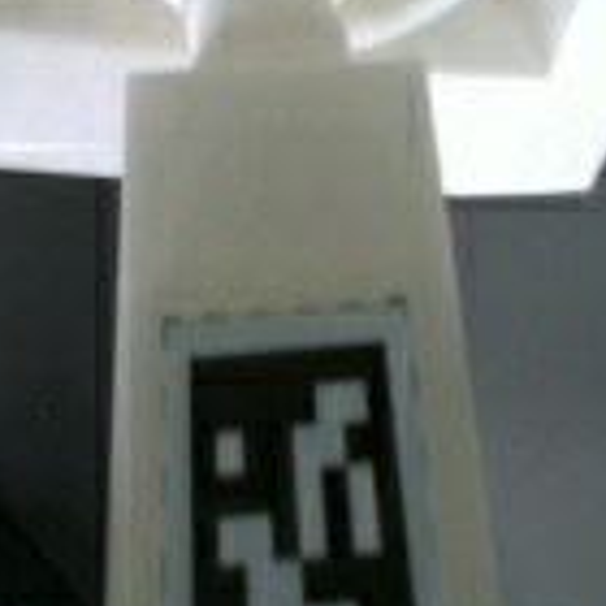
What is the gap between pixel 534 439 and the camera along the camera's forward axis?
0.272m

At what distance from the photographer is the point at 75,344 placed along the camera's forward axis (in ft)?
0.697

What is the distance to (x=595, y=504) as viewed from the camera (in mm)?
304

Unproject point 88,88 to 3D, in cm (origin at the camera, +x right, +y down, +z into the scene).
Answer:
(-3.9, -2.2, 12.3)

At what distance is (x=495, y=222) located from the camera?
20.7cm

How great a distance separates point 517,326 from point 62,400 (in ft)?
0.501

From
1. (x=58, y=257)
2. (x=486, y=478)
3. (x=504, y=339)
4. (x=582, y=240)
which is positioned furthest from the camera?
(x=486, y=478)

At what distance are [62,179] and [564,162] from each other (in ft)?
0.401

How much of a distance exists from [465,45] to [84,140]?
0.074m

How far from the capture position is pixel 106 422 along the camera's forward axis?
234 mm

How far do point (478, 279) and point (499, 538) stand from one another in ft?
0.383

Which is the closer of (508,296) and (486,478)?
(508,296)

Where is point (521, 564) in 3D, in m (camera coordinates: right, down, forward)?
(0.101, 0.068, 0.328)

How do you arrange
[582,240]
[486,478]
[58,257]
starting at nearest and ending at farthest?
[58,257] < [582,240] < [486,478]

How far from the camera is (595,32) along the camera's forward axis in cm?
13.3

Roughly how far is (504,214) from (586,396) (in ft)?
0.258

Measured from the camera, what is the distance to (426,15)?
0.125 m

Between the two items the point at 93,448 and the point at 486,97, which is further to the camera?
the point at 93,448

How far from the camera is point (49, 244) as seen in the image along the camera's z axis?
0.190 m

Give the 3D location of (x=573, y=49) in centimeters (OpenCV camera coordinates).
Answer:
(5.0, -2.7, 13.4)

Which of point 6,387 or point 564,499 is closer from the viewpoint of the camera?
point 6,387

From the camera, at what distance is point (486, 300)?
225 millimetres

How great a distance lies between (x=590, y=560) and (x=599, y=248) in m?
0.144
